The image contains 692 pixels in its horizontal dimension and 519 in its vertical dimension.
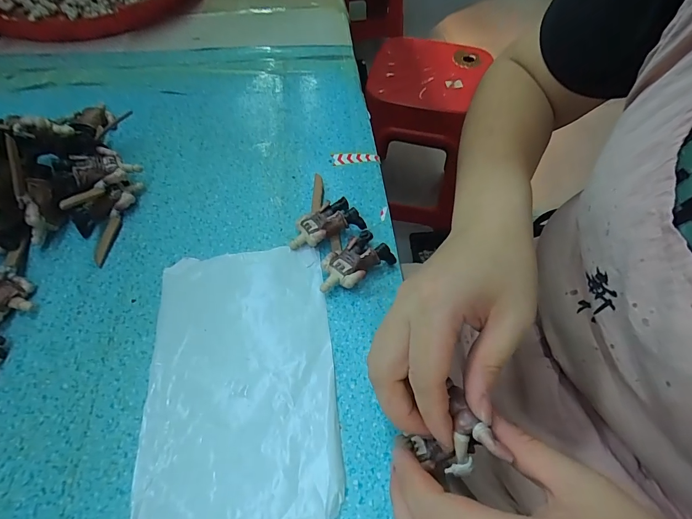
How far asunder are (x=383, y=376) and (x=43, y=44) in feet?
1.753

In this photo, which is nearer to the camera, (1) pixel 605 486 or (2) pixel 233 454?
(1) pixel 605 486

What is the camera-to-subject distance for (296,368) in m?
0.246

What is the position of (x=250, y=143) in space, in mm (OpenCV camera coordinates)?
(-93, -114, 362)

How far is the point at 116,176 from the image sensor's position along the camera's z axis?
0.299 m

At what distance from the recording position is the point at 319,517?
0.651 ft

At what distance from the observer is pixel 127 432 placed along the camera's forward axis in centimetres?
22.3

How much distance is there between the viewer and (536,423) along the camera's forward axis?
0.275 meters

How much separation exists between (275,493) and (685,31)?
0.335m

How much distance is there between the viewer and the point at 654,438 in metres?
0.215

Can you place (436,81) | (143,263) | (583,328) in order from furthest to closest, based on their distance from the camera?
(436,81)
(143,263)
(583,328)

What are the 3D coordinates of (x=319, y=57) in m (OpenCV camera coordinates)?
(-0.031, -0.246, 0.446)

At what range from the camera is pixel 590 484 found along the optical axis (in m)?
0.157

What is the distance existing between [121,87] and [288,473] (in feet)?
1.382

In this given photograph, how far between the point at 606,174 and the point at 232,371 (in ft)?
0.889

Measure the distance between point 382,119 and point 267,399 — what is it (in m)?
0.732

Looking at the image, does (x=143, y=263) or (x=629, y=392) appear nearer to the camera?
(x=629, y=392)

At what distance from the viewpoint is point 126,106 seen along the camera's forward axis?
0.383 meters

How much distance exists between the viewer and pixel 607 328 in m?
0.231

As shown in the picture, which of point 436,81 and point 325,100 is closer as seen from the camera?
point 325,100

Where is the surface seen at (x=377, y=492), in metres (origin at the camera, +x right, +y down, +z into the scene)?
(0.018, 0.134, 0.209)

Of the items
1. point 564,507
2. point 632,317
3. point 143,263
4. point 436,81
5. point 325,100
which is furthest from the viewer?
point 436,81

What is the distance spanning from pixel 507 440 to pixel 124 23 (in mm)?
570
